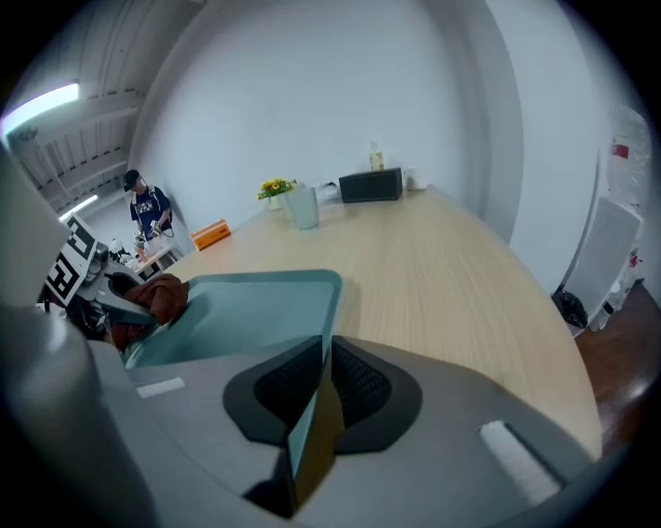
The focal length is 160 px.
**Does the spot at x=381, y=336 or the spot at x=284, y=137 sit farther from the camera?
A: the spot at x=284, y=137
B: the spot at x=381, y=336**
A

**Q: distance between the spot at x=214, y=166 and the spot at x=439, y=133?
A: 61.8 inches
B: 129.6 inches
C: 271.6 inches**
A

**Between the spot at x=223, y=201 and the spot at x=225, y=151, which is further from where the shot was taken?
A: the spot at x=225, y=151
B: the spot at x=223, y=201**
B

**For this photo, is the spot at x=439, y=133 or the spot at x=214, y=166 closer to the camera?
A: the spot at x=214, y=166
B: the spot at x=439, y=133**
B

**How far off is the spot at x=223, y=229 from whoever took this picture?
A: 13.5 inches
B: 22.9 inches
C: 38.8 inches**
B

